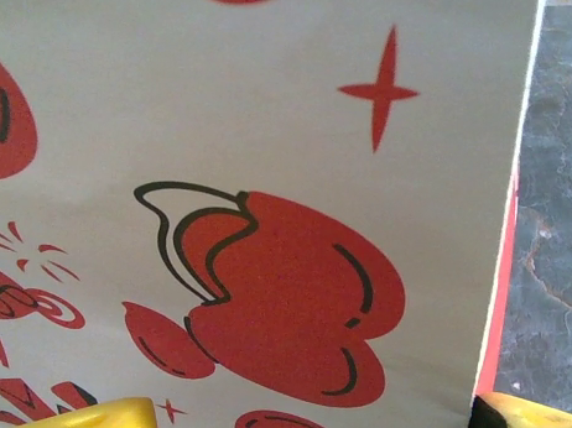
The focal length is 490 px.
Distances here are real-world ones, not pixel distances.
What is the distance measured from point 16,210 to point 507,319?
20.9cm

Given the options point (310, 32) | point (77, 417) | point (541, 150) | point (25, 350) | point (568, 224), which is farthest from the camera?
point (541, 150)

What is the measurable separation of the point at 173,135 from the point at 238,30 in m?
0.016

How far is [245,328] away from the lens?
0.285 ft

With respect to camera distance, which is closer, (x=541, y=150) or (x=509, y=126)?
(x=509, y=126)

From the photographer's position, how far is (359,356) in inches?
3.16

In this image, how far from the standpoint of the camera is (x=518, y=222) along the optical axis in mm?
269

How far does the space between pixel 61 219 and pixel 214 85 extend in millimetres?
44

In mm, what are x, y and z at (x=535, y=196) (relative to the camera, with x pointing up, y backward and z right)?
(10, -283, 147)

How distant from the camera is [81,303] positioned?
0.103 metres

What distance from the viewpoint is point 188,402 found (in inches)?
4.56

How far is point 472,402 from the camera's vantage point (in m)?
0.081

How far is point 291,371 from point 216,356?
0.055 ft

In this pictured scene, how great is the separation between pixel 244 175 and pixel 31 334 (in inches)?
3.64

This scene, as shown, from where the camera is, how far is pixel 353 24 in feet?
0.158

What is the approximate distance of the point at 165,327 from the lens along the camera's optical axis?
9.7 centimetres

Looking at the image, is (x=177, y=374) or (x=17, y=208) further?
(x=177, y=374)

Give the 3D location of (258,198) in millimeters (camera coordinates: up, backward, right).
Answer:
(2, -64, -4)

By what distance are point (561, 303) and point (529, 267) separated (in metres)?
0.025

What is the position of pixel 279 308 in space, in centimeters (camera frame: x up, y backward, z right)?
(-1.6, -7.9, -0.1)

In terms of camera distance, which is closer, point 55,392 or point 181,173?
point 181,173

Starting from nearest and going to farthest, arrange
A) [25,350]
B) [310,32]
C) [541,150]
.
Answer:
[310,32], [25,350], [541,150]

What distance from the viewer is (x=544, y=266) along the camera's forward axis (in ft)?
0.796
